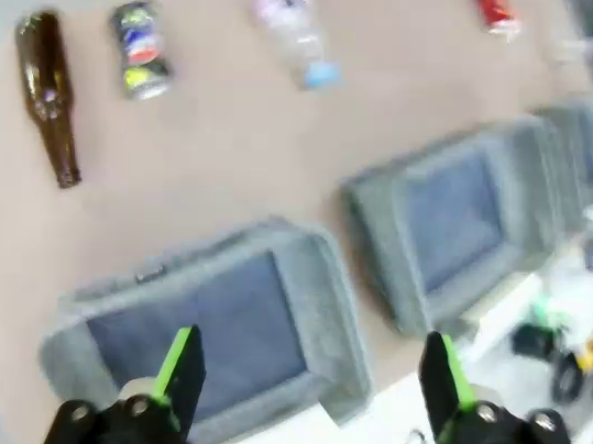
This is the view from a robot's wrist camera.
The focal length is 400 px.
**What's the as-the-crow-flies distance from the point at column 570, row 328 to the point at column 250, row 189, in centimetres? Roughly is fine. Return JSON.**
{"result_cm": 81}

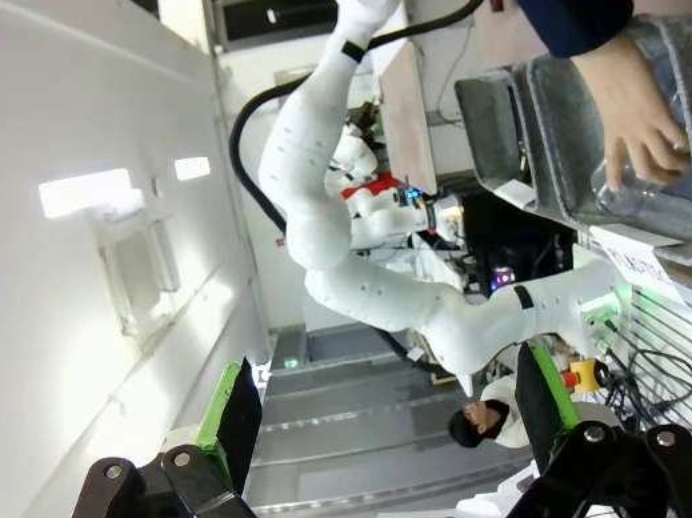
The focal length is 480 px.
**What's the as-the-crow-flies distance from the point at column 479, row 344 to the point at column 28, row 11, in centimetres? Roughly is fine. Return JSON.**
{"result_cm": 249}

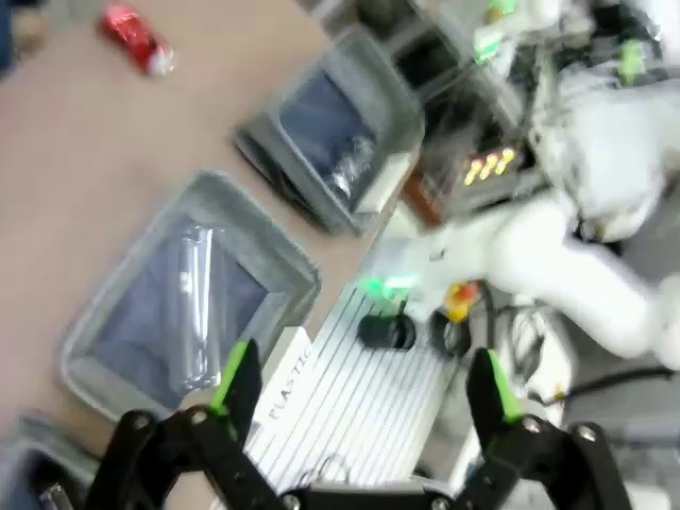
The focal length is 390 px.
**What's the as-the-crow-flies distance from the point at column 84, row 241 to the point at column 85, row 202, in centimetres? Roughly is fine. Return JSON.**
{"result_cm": 5}

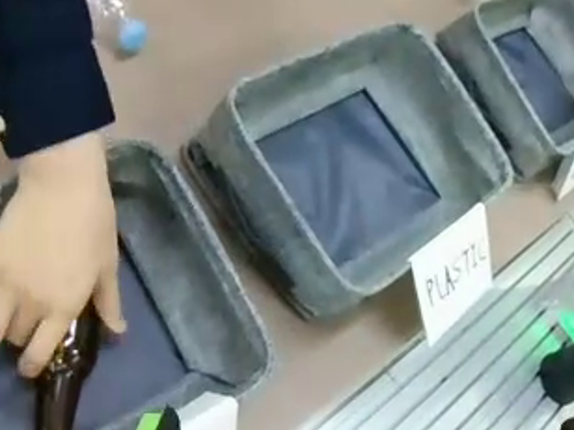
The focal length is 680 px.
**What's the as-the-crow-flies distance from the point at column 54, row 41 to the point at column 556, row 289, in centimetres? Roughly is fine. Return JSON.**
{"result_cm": 83}

